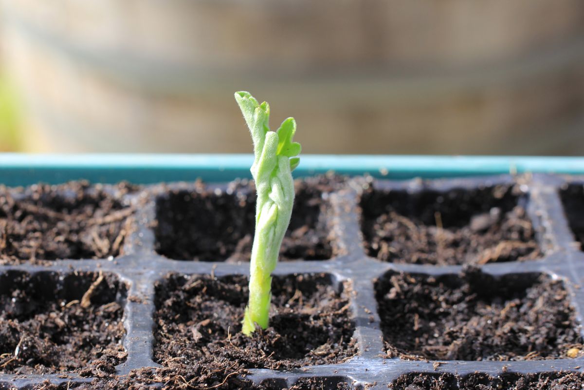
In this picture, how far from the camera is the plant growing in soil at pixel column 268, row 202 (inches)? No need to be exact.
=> 8 inches
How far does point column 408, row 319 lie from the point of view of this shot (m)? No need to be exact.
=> 0.23 metres
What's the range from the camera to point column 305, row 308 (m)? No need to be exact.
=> 0.23 metres
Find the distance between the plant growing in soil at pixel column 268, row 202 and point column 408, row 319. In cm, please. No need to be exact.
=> 5 centimetres
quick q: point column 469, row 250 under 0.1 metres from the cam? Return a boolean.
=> False
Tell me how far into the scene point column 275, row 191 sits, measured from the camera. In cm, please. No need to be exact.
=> 20 centimetres
